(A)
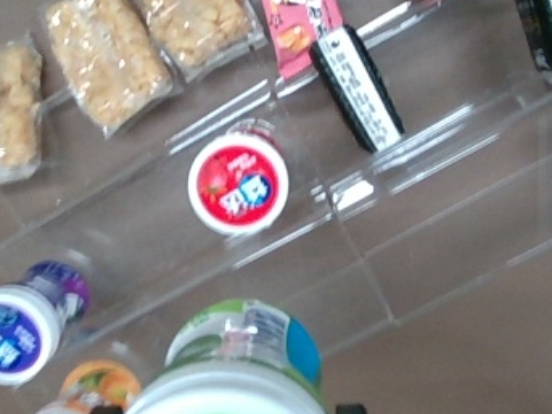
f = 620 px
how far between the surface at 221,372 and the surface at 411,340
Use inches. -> 16.6
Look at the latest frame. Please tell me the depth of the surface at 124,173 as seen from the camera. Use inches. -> 20.2
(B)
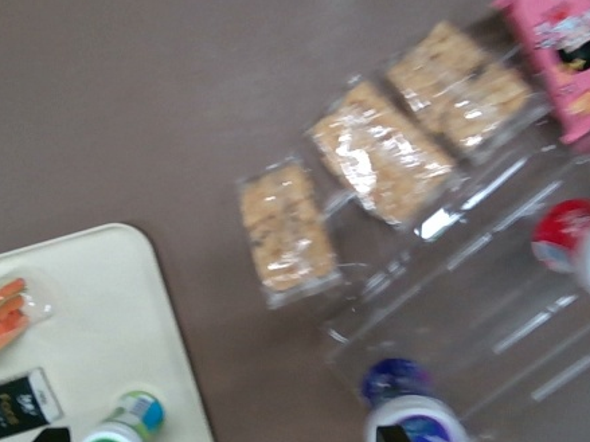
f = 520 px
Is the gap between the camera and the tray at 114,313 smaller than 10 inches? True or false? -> false
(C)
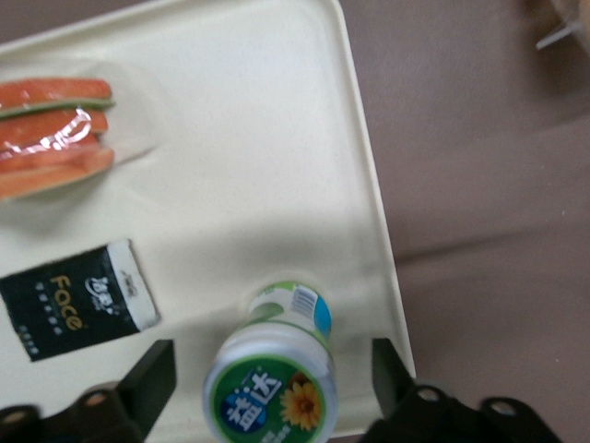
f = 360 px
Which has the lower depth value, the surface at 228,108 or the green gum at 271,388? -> green gum at 271,388
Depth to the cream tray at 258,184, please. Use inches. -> 8.2
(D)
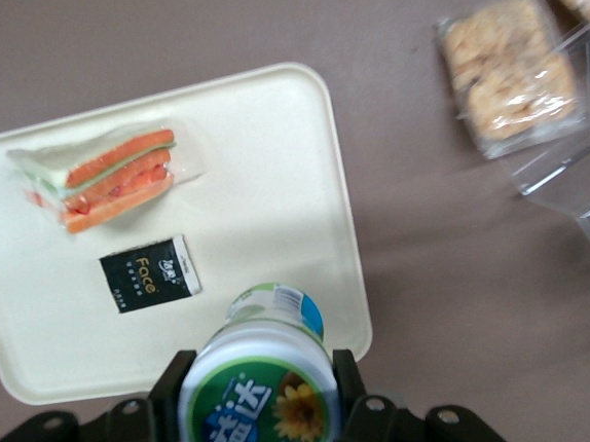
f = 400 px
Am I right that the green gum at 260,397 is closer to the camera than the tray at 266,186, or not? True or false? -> true
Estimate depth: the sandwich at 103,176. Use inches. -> 11.1
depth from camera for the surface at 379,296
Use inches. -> 14.0
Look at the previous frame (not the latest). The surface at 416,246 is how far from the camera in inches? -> 8.2
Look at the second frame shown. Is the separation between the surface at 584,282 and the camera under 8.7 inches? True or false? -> false
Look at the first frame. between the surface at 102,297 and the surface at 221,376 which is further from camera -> surface at 102,297
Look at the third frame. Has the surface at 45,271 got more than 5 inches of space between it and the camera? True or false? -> true
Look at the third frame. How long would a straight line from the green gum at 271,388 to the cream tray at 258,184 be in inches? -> 4.5
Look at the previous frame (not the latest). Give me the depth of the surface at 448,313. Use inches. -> 8.4
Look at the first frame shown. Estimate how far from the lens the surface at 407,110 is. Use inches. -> 19.5
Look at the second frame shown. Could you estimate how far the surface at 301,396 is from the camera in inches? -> 19.3
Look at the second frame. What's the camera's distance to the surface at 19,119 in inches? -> 18.4
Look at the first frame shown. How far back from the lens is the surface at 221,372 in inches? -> 5.3
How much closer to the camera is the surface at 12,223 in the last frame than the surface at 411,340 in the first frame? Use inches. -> 5.9
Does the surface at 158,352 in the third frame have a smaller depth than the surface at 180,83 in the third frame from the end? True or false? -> true
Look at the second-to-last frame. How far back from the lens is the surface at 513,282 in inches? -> 8.1
